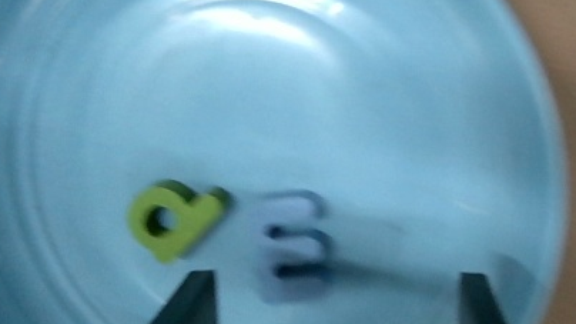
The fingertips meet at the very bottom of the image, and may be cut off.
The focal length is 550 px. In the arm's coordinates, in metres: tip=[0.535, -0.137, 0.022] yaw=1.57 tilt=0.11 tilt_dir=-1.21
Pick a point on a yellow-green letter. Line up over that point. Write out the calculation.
Yellow-green letter: pixel (174, 219)
Where the gripper would land: (348, 279)
Error right in the image ≈ -0.059 m
Error up in the image ≈ 0.022 m
Image right, in the arm's axes = (cos(yaw), sin(yaw)) = (cos(1.57), sin(1.57)) = (0.001, 1.000)
Image up, in the arm's axes = (-sin(yaw), cos(yaw)) = (-1.000, 0.001)
Move = error right × image right + error up × image up = -0.059 × (0.001, 1.000) + 0.022 × (-1.000, 0.001) = (-0.022, -0.059) m
Goal = tip + move = (0.535, -0.137) + (-0.022, -0.059) = (0.513, -0.196) m
Length of the move = √((-0.022)² + (-0.059)²) = 0.063 m
Already lined up (within 0.02 m)? 0.063 ≥ 0.02, so no
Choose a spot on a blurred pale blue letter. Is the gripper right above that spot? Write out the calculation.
Blurred pale blue letter: pixel (294, 250)
Where the gripper would land: (348, 279)
Error right in the image ≈ -0.016 m
Error up in the image ≈ 0.014 m
Image right, in the arm's axes = (cos(yaw), sin(yaw)) = (cos(1.57), sin(1.57)) = (0.001, 1.000)
Image up, in the arm's axes = (-sin(yaw), cos(yaw)) = (-1.000, 0.001)
Move = error right × image right + error up × image up = -0.016 × (0.001, 1.000) + 0.014 × (-1.000, 0.001) = (-0.014, -0.016) m
Goal = tip + move = (0.535, -0.137) + (-0.014, -0.016) = (0.521, -0.153) m
Length of the move = √((-0.014)² + (-0.016)²) = 0.021 m
Lined up (within 0.02 m)? 0.021 ≥ 0.02, so no
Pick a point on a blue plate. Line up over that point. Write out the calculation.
Blue plate: pixel (268, 14)
Where the gripper would land: (348, 279)
Error right in the image ≈ -0.023 m
Error up in the image ≈ 0.090 m
Image right, in the arm's axes = (cos(yaw), sin(yaw)) = (cos(1.57), sin(1.57)) = (0.001, 1.000)
Image up, in the arm's axes = (-sin(yaw), cos(yaw)) = (-1.000, 0.001)
Move = error right × image right + error up × image up = -0.023 × (0.001, 1.000) + 0.090 × (-1.000, 0.001) = (-0.090, -0.023) m
Goal = tip + move = (0.535, -0.137) + (-0.090, -0.023) = (0.445, -0.160) m
Length of the move = √((-0.090)² + (-0.023)²) = 0.093 m
Already lined up (within 0.02 m)? 0.093 ≥ 0.02, so no
